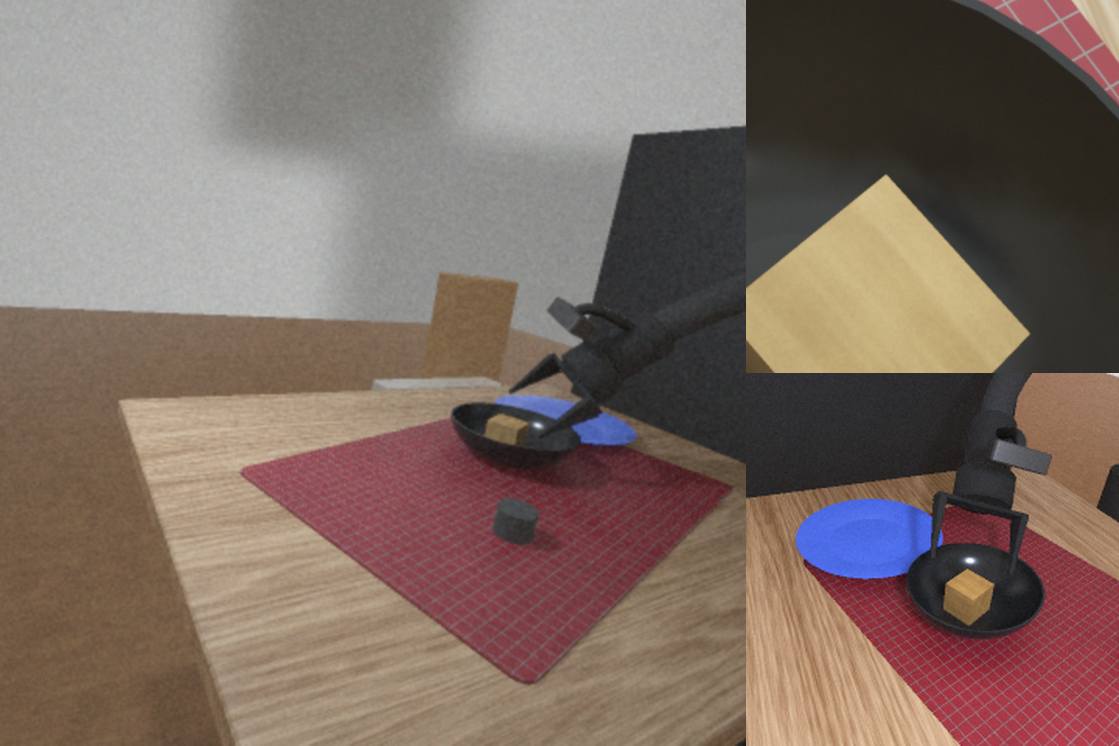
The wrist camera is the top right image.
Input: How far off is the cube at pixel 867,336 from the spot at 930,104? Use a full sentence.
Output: The straight-line distance between the spot at 930,104 and the cube at pixel 867,336 is 7 cm.
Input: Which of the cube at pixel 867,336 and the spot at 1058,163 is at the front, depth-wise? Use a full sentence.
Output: Of the cube at pixel 867,336 and the spot at 1058,163, the camera is closer to the cube at pixel 867,336.
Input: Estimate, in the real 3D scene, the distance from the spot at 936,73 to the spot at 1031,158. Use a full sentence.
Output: The Euclidean distance from the spot at 936,73 to the spot at 1031,158 measures 3 cm.
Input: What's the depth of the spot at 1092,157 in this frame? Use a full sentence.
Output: Along the camera's viewing axis, the spot at 1092,157 is 19 cm out.
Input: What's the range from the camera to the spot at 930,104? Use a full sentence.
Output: The estimated depth of the spot at 930,104 from the camera is 20 cm.
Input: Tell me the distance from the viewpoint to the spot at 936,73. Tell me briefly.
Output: The depth at the spot at 936,73 is 19 cm.
